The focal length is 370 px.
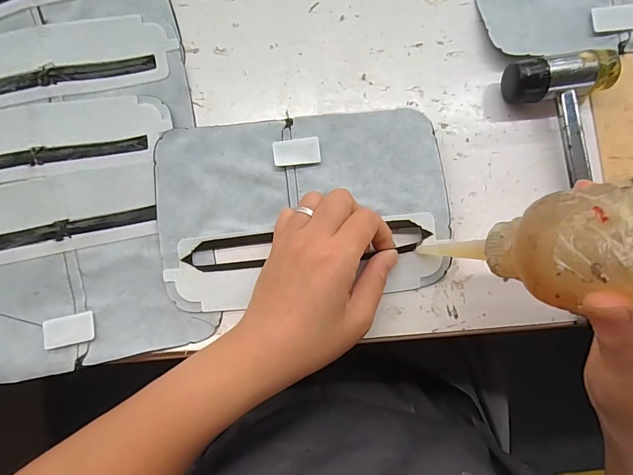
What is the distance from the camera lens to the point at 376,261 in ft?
0.791

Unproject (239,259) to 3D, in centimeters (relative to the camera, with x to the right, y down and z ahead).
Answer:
(-5.4, 1.6, 26.1)

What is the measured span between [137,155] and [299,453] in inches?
8.69

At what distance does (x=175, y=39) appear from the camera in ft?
0.888

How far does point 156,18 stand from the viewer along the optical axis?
0.270m

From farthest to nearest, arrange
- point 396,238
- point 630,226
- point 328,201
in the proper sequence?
point 396,238 > point 328,201 > point 630,226

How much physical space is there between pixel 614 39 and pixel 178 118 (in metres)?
0.325

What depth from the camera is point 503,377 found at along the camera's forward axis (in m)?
0.446

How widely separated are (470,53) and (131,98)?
251 millimetres

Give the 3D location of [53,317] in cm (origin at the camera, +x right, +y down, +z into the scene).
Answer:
(-17.6, 5.3, 24.7)

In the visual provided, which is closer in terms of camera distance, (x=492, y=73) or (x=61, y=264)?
(x=61, y=264)

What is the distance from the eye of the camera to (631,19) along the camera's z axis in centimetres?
27.6

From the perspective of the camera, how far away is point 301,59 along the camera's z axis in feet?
0.905

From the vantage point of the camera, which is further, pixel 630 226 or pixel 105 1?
pixel 105 1

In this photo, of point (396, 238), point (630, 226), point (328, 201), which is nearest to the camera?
point (630, 226)

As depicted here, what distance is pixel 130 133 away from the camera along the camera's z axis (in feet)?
0.858

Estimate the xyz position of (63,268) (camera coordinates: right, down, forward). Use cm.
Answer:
(-17.0, 2.1, 24.9)

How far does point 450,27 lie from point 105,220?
28.7 centimetres

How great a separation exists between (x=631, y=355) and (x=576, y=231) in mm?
56

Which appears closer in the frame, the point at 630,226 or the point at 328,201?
the point at 630,226

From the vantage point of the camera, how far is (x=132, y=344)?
247mm

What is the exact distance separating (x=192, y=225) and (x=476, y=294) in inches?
7.97

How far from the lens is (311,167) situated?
26.7cm
